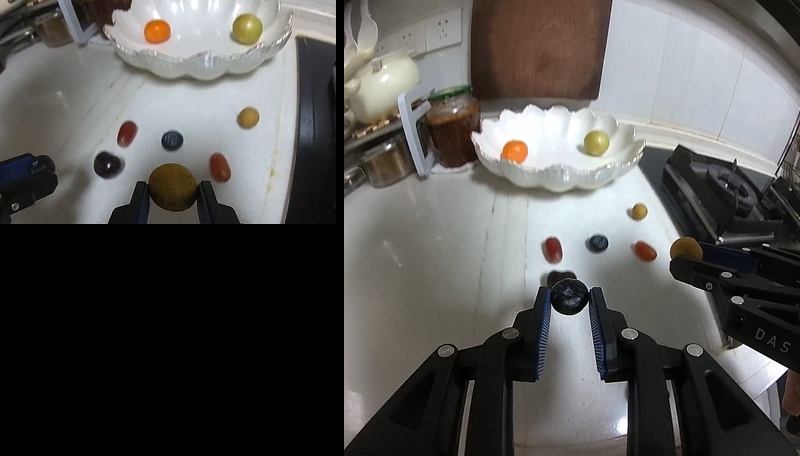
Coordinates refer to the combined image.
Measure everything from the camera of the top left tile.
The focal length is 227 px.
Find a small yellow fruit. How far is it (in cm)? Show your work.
Pixel: (247, 117)
Edge pixels: (240, 127), (257, 109)
Size in the image = √((257 − 240)² + (127 − 109)²) = 25 px
True size ≈ 2.6 cm
Depth = focal length × true size ÷ size in the image = 227 × 2.6 ÷ 25 = 23.6 cm
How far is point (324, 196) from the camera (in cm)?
16.5
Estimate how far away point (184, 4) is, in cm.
39.9
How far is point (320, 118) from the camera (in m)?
0.223
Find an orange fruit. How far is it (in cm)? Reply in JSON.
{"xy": [157, 31], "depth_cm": 34.4}
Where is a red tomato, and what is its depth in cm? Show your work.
Pixel: (219, 166)
Edge pixels: (213, 153), (224, 182)
Size in the image = √((224 − 213)² + (182 − 153)²) = 31 px
True size ≈ 2.9 cm
Depth = focal length × true size ÷ size in the image = 227 × 2.9 ÷ 31 = 21.2 cm
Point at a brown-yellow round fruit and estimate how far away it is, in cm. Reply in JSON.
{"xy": [174, 186], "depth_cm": 11.1}
